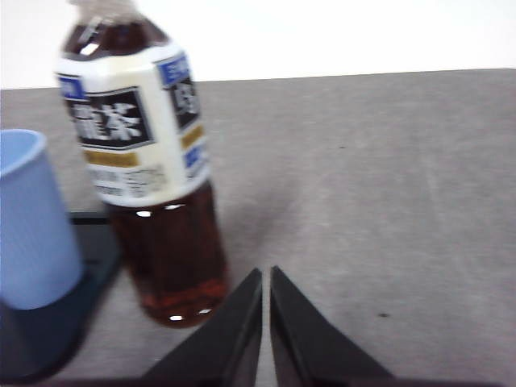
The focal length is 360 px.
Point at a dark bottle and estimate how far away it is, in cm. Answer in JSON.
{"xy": [149, 152], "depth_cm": 18.8}
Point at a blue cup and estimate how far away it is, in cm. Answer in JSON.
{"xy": [30, 222], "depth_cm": 22.4}
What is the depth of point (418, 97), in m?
0.554
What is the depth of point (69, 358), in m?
0.228
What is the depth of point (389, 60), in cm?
65.5
